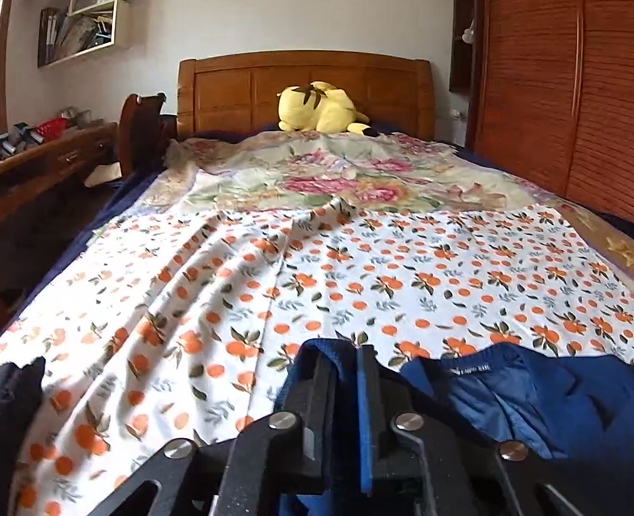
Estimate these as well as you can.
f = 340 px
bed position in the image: column 412, row 288
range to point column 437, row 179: 1.061 meters
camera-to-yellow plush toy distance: 1.498 meters
